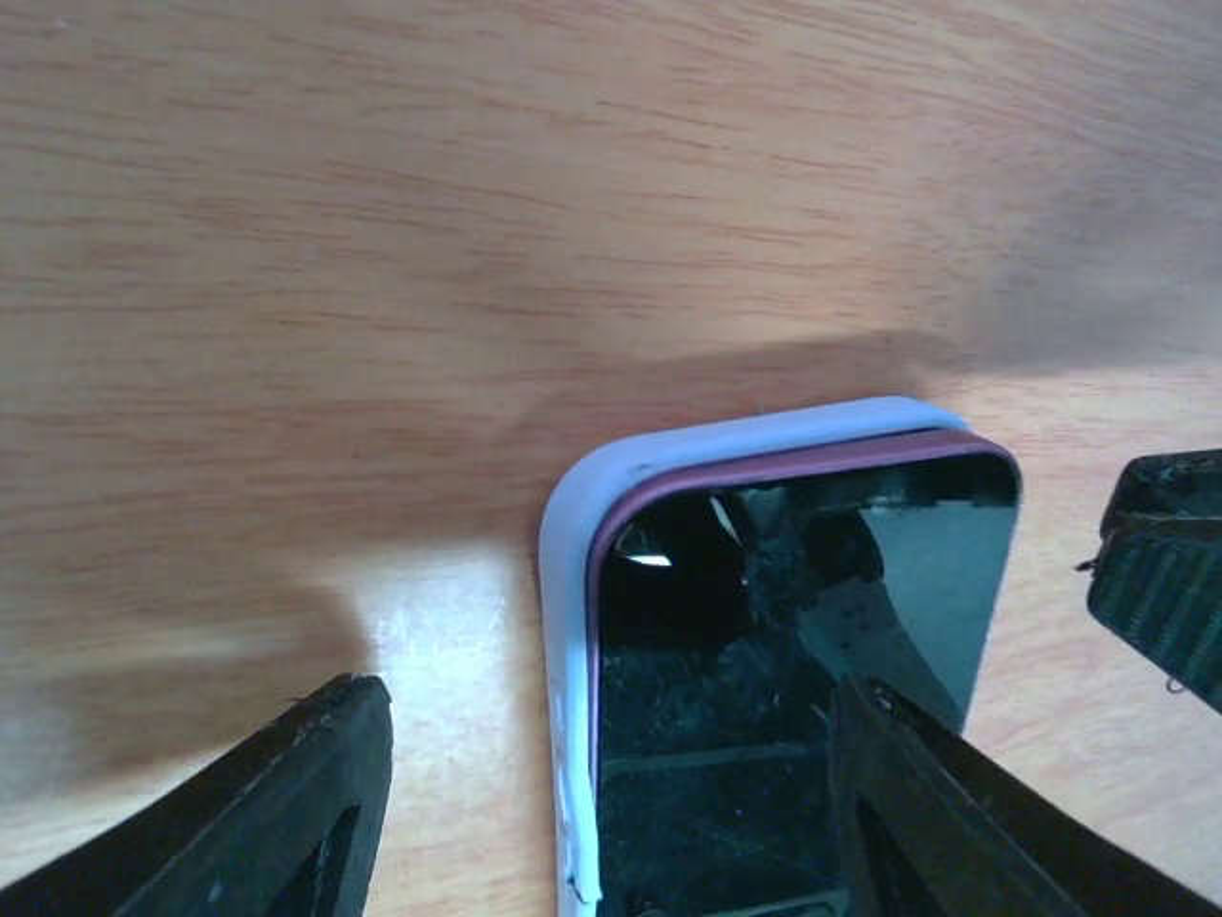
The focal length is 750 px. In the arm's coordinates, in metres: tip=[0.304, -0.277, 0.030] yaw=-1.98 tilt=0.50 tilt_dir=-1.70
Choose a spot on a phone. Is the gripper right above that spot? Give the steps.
Phone: pixel (736, 564)
Spot straight below the gripper: (590, 693)
Gap right in the image ~ 0.021 m
Gap up in the image ~ 0.015 m
Image right, in the arm's axes = (cos(yaw), sin(yaw)) = (cos(-1.98), sin(-1.98)) = (-0.398, -0.917)
Image up, in the arm's axes = (-sin(yaw), cos(yaw)) = (0.917, -0.398)
Move = gap right * image right + gap up * image up = 0.021 * (-0.398, -0.917) + 0.015 * (0.917, -0.398) = (0.005, -0.025) m
New position = tip + move = (0.304, -0.277) + (0.005, -0.025) = (0.309, -0.302) m
Length of the move = sqrt(0.005**2 + (-0.025)**2) = 0.025 m
Lined up (within 0.02 m)? 0.025 >= 0.02, so no
